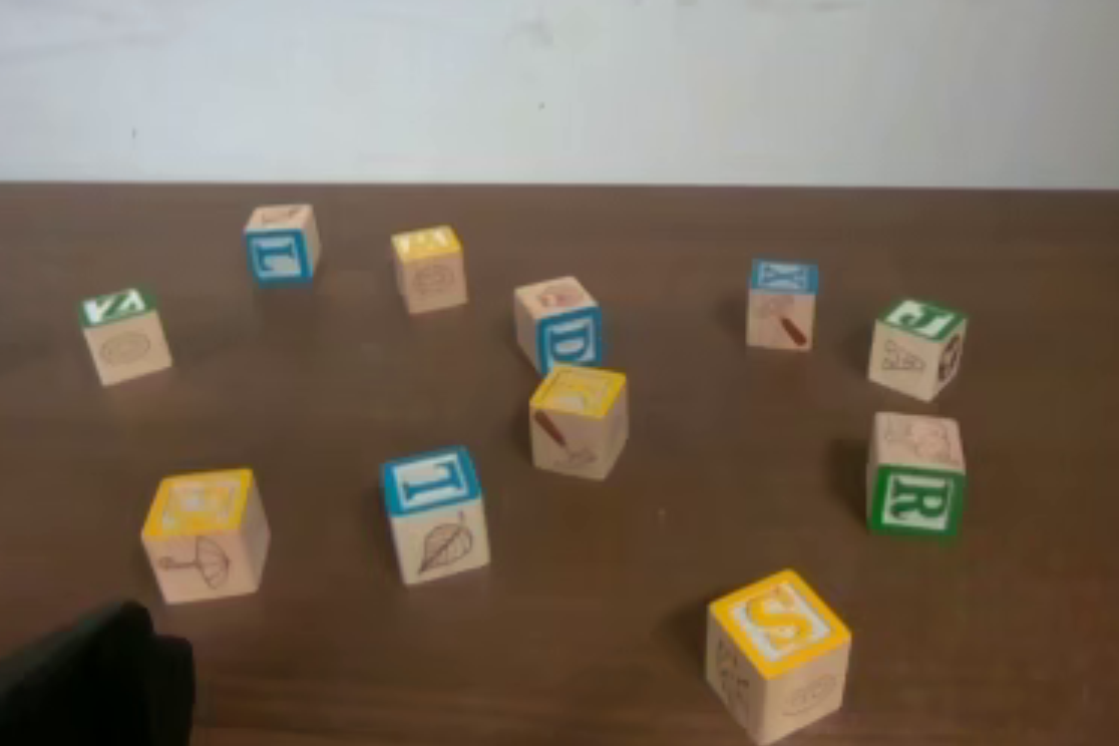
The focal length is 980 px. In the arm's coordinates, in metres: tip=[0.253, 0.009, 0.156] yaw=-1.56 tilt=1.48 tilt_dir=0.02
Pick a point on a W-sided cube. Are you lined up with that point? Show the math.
W-sided cube: pixel (921, 326)
Going straight down, the gripper lands: below the image
Gap right in the image ≈ 0.112 m
Gap up in the image ≈ 0.289 m
Image right, in the arm's axes = (cos(yaw), sin(yaw)) = (cos(-1.56), sin(-1.56)) = (0.011, -1.000)
Image up, in the arm's axes = (-sin(yaw), cos(yaw)) = (1.000, 0.011)
Move = gap right × image right + gap up × image up = 0.112 × (0.011, -1.000) + 0.289 × (1.000, 0.011) = (0.290, -0.109) m
Goal = tip + move = (0.253, 0.009) + (0.290, -0.109) = (0.543, -0.100) m
Length of the move = √(0.290² + (-0.109)²) = 0.310 m
Lined up (within 0.02 m)? 0.310 ≥ 0.02, so no
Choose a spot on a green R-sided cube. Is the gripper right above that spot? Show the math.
Green R-sided cube: pixel (912, 485)
Going straight down, the gripper lands: below the image
Gap right in the image ≈ 0.089 m
Gap up in the image ≈ 0.197 m
Image right, in the arm's axes = (cos(yaw), sin(yaw)) = (cos(-1.56), sin(-1.56)) = (0.011, -1.000)
Image up, in the arm's axes = (-sin(yaw), cos(yaw)) = (1.000, 0.011)
Move = gap right × image right + gap up × image up = 0.089 × (0.011, -1.000) + 0.197 × (1.000, 0.011) = (0.198, -0.087) m
Goal = tip + move = (0.253, 0.009) + (0.198, -0.087) = (0.451, -0.078) m
Length of the move = √(0.198² + (-0.087)²) = 0.216 m
Lined up (within 0.02 m)? 0.216 ≥ 0.02, so no
